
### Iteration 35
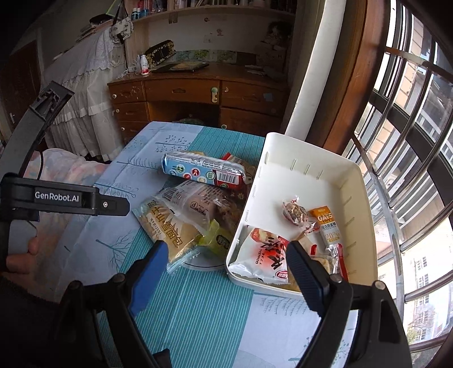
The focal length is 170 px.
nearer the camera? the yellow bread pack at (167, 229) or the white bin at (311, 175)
the yellow bread pack

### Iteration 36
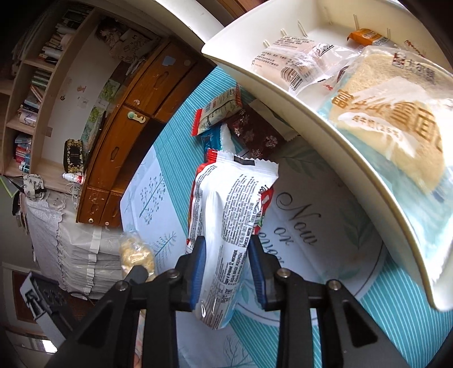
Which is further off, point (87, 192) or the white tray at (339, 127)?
point (87, 192)
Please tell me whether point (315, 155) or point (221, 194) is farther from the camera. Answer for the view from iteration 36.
point (315, 155)

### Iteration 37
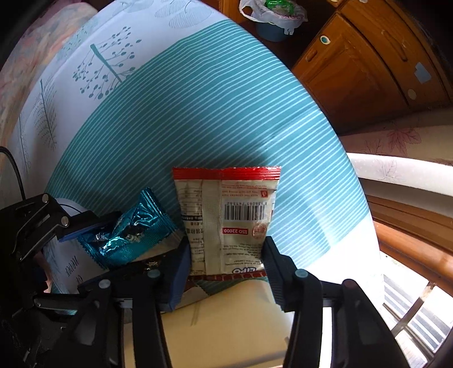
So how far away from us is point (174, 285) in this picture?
7.3 cm
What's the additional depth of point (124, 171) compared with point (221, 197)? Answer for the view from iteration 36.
87.3 cm
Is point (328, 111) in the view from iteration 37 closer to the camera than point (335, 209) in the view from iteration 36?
no
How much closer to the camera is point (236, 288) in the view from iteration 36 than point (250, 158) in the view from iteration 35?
32.3 cm
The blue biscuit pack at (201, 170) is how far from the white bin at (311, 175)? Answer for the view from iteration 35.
28.4 cm
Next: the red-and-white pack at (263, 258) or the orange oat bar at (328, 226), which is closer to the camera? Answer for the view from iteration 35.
the red-and-white pack
